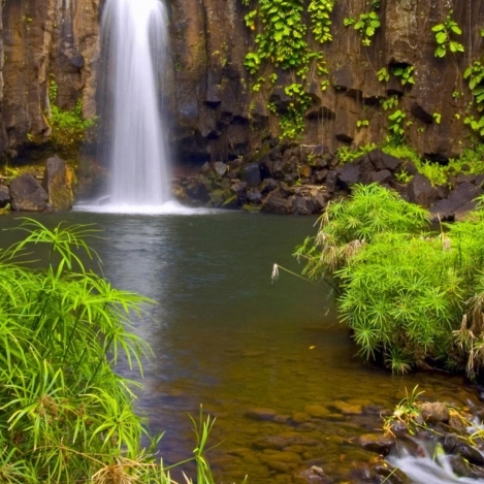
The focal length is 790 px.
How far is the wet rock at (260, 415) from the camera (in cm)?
615.6
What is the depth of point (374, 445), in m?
5.629
